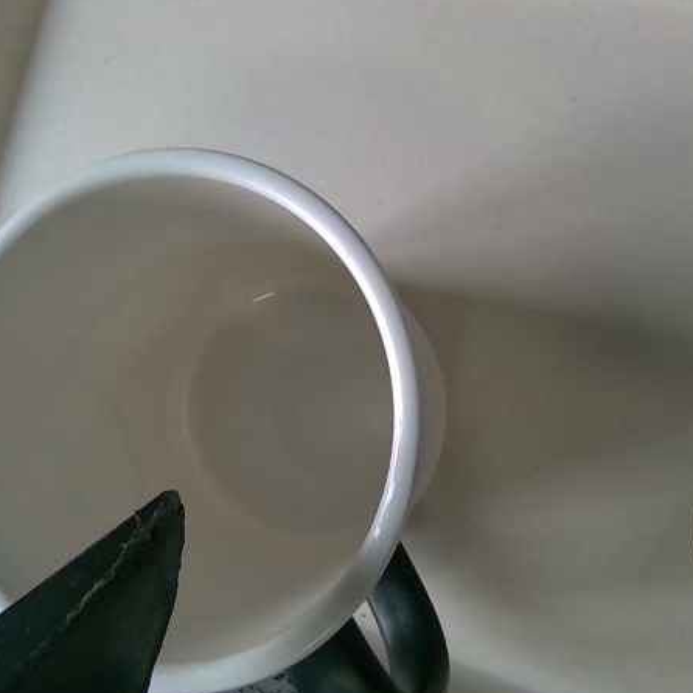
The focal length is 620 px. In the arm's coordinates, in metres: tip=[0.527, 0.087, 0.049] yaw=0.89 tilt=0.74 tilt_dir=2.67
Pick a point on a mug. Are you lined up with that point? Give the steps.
Mug: at (268, 401)
Where the gripper would land, going straight down: (467, 508)
Gap right in the image ≈ -0.061 m
Gap up in the image ≈ 0.031 m
Image right, in the arm's axes = (cos(yaw), sin(yaw)) = (cos(0.89), sin(0.89)) = (0.629, 0.777)
Image up, in the arm's axes = (-sin(yaw), cos(yaw)) = (-0.777, 0.629)
Move = gap right × image right + gap up × image up = -0.061 × (0.629, 0.777) + 0.031 × (-0.777, 0.629) = (-0.062, -0.028) m
Goal = tip + move = (0.527, 0.087) + (-0.062, -0.028) = (0.465, 0.059) m
Distance to move = √((-0.062)² + (-0.028)²) = 0.068 m
Lined up (within 0.02 m)? 0.068 ≥ 0.02, so no
